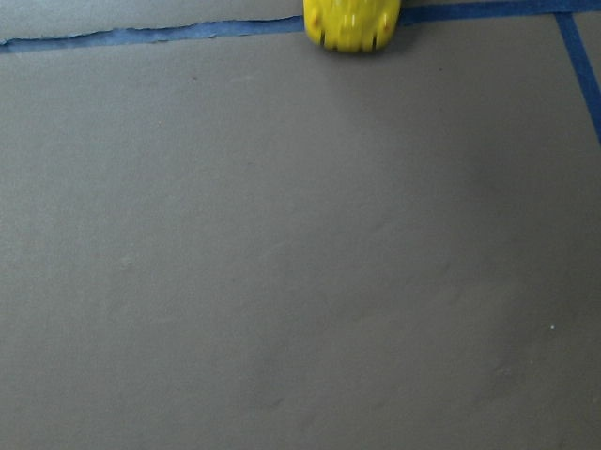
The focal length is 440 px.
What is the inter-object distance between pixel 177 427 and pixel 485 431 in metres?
0.120

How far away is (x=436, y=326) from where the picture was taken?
182mm

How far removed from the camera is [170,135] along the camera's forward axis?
20.1 cm

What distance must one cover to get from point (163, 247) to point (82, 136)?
6.6cm

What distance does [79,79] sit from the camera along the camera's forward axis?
20.7 centimetres

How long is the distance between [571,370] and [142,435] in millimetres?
174

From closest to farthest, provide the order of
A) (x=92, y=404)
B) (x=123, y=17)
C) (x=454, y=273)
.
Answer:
(x=92, y=404) → (x=454, y=273) → (x=123, y=17)

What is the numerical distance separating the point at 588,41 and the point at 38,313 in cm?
29.3

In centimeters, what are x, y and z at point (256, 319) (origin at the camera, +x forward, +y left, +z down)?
(18.0, 1.8, 3.8)

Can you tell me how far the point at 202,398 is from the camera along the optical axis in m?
0.171

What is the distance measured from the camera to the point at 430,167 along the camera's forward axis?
20.2cm

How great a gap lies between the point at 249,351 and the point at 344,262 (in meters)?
0.054

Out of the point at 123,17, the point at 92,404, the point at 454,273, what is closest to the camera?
the point at 92,404

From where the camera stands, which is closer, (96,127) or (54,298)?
(54,298)

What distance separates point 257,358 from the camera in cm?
17.6

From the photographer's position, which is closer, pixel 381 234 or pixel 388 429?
pixel 388 429

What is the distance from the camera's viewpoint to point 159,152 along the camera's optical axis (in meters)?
0.198

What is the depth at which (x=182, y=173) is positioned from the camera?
19.6cm

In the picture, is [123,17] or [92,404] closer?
[92,404]

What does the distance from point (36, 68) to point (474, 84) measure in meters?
0.212

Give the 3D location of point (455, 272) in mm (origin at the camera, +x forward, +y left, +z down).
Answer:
(189, -67, 19)

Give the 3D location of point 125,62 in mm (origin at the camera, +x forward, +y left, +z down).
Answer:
(211, 85, -80)

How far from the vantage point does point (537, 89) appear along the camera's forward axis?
21.7cm
